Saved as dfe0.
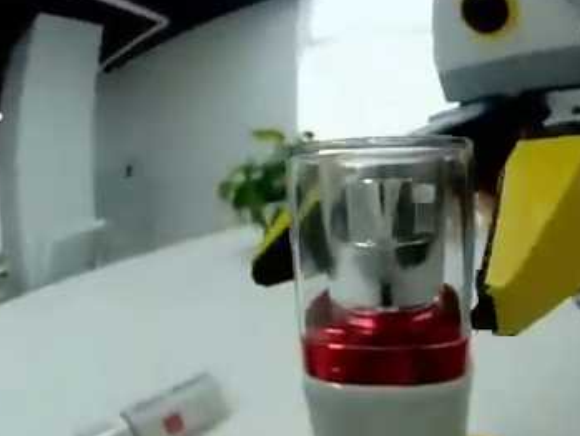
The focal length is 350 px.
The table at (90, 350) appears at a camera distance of 0.38 m.
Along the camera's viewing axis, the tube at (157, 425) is 0.20 m out.
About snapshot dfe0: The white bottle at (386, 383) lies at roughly 0.06 m from the camera.
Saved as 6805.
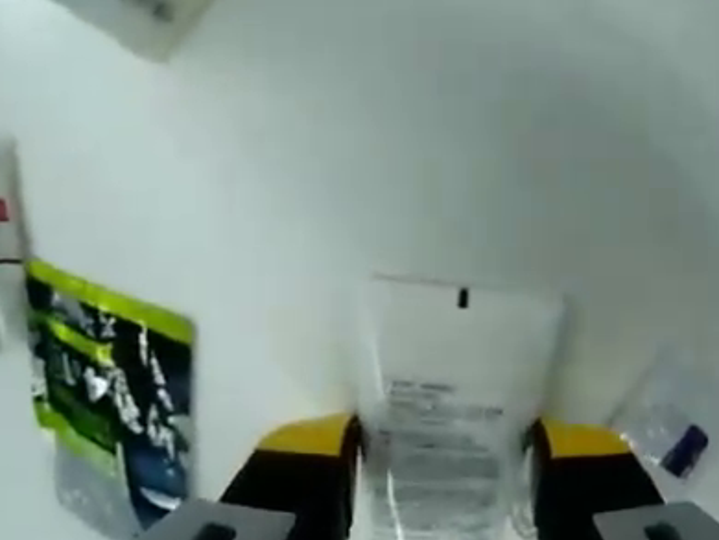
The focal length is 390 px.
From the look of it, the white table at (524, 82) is 0.11 m from the camera.
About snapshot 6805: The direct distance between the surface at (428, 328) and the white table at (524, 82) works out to 0.09 m.
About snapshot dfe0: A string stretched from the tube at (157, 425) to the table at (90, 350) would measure 0.26 m.
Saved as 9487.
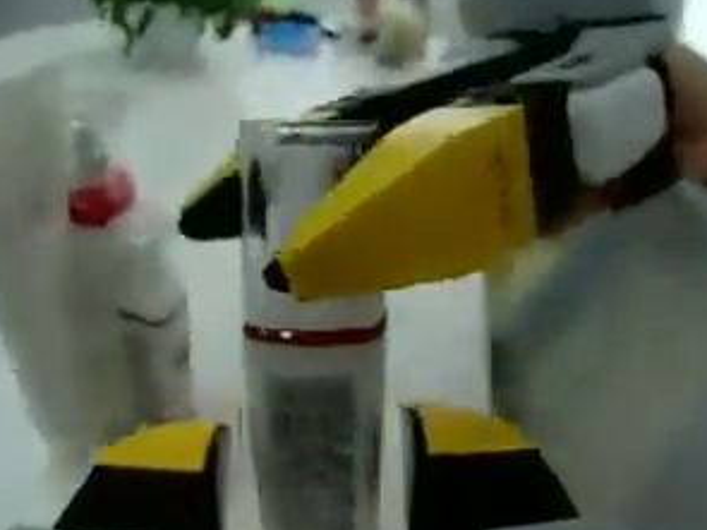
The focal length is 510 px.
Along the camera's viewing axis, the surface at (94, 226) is 0.19 m out.
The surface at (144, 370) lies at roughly 0.22 m from the camera.
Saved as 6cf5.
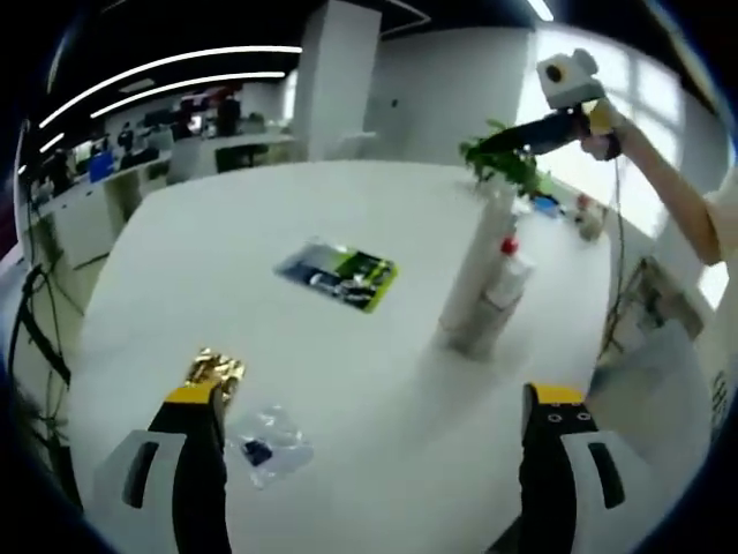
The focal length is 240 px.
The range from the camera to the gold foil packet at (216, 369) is 0.20 m.
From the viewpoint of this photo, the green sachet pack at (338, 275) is 0.35 m away.
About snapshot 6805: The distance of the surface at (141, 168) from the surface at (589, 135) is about 0.17 m.
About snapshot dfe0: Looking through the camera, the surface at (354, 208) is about 0.06 m away.
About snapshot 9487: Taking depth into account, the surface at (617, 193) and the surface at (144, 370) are 0.21 m apart.
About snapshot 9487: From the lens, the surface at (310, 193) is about 0.09 m away.
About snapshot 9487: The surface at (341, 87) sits 0.92 m from the camera.
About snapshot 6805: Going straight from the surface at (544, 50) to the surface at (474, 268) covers 0.08 m.
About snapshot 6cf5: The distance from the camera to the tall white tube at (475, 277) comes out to 0.21 m.
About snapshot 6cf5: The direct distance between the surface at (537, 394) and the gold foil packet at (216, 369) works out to 0.27 m.
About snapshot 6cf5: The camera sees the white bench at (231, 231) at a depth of 0.42 m.
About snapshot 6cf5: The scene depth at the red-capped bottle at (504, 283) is 0.21 m.
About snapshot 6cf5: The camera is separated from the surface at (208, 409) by 0.07 m.
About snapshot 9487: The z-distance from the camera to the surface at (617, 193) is 0.17 m.
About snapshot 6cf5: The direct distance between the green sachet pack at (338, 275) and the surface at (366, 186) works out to 0.50 m.
